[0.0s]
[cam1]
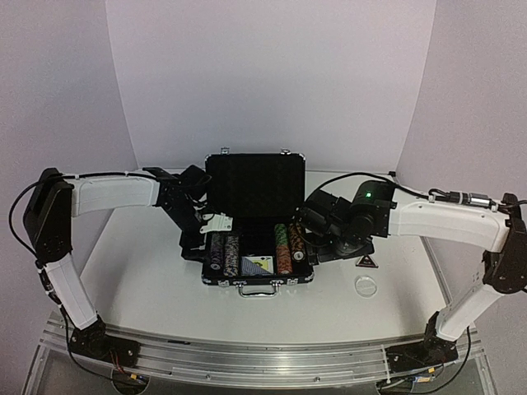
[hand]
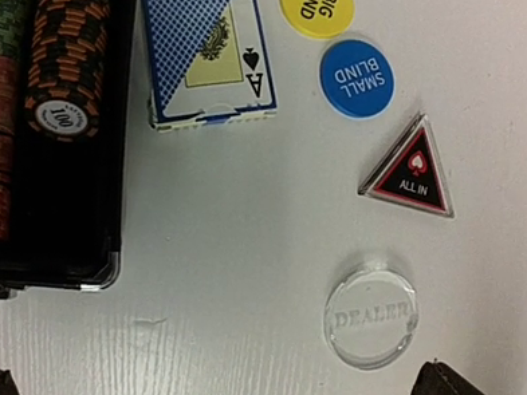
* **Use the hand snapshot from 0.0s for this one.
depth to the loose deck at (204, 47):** 0.24 m
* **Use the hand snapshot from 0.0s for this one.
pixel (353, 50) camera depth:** 0.28 m
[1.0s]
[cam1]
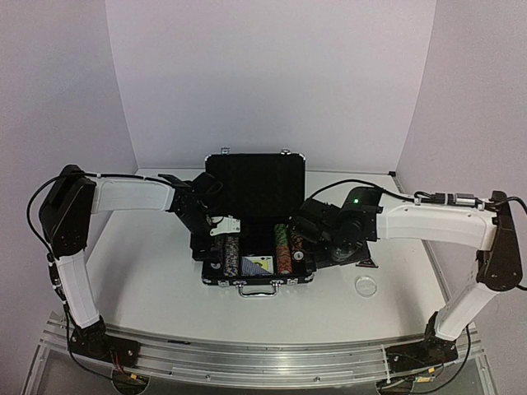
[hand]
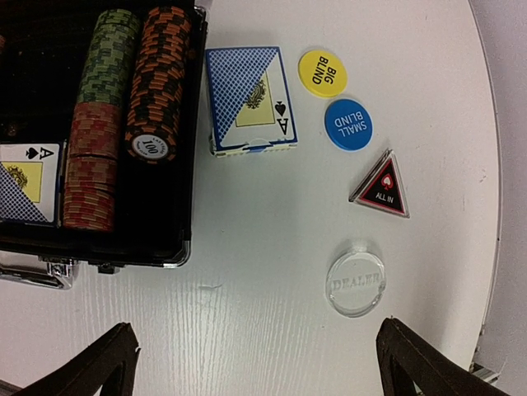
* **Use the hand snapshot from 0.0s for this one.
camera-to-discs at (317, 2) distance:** 0.27 m
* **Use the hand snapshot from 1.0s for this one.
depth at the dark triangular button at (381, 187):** 0.25 m
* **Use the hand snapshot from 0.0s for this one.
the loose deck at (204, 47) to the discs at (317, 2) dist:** 0.09 m
